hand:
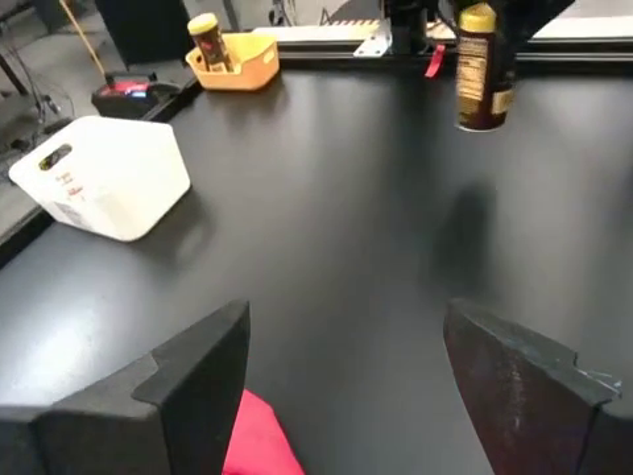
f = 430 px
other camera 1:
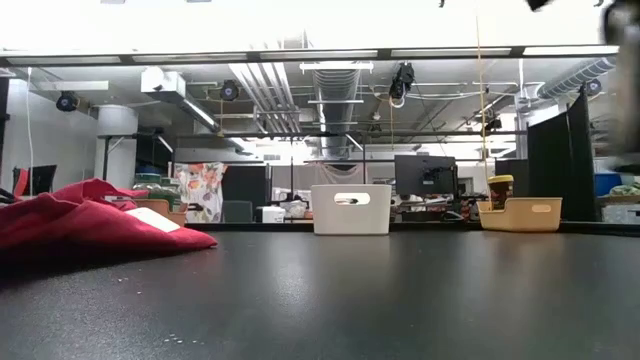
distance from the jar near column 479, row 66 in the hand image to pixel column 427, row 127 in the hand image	0.174 metres
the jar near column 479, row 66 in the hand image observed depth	0.382 metres
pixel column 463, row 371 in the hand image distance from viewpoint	0.095 metres
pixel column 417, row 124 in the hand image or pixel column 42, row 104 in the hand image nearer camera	Pixel column 417, row 124 in the hand image
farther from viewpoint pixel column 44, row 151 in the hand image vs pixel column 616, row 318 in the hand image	Pixel column 44, row 151 in the hand image
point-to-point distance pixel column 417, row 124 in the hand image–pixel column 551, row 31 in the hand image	0.275 metres
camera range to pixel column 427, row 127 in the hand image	0.557 metres
